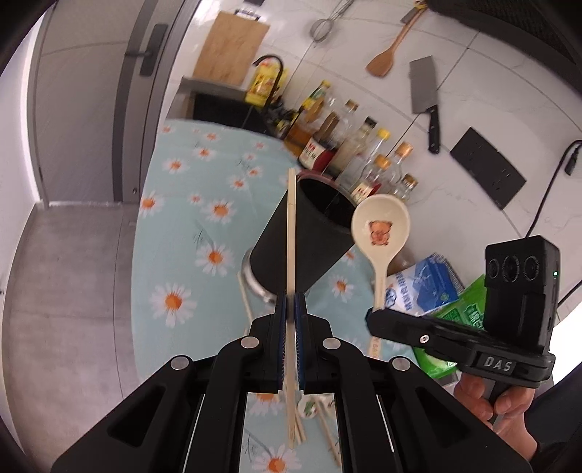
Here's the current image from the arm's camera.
The spot at pixel column 430, row 160 has a depth from the camera of 42 cm.
From the lens, the spot at pixel column 335, row 74 is about 67 cm away.
Ranking the spot at pixel column 146, row 154 and the spot at pixel column 138, row 248 by depth, the farther comes out as the spot at pixel column 146, row 154.
Out of the spot at pixel column 144, row 78 and the spot at pixel column 353, row 274, the one further from the camera is the spot at pixel column 144, row 78.
The estimated depth of the spot at pixel column 445, row 177 from the camera is 39 cm.
